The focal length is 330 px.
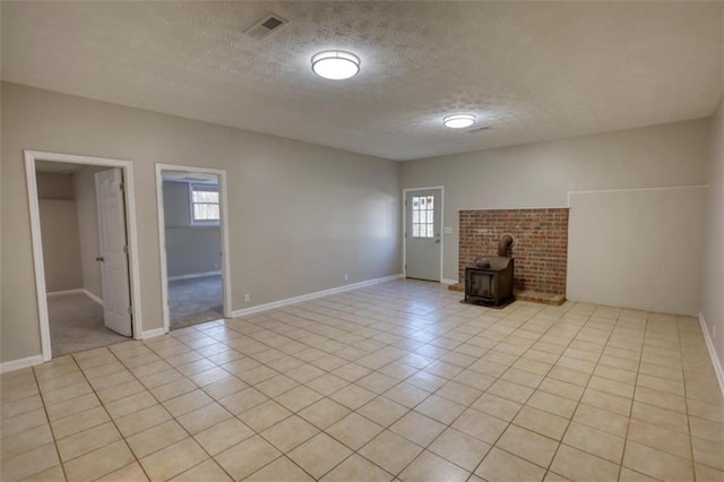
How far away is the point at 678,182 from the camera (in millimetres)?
4609

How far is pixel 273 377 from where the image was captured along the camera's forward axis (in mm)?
3064

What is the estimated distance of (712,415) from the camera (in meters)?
2.40

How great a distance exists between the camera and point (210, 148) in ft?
15.0

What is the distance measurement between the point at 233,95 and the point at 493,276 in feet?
14.2

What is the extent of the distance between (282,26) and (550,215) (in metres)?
5.19

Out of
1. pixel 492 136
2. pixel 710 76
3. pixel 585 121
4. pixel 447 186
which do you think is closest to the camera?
pixel 710 76

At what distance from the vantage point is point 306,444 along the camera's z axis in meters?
2.16

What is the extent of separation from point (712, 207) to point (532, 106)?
2392 millimetres

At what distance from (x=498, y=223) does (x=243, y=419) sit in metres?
5.44

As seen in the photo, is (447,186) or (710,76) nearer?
(710,76)

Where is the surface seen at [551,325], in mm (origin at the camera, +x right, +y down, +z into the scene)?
(2477, 1102, 4375)

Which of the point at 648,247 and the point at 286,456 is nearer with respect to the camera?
the point at 286,456

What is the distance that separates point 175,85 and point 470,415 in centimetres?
389

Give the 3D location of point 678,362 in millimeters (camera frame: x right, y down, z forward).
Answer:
(3059, 1177, 3238)

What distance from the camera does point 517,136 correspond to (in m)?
5.34

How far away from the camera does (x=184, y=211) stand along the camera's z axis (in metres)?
8.27

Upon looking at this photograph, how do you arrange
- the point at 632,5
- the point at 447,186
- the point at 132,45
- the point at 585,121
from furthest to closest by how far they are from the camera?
the point at 447,186 > the point at 585,121 > the point at 132,45 > the point at 632,5

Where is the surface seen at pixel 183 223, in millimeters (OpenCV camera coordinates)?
(-4388, -432, 8242)

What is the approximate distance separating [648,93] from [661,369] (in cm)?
278

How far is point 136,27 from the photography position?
2268mm

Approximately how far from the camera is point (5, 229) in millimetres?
3168

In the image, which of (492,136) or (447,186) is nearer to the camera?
(492,136)
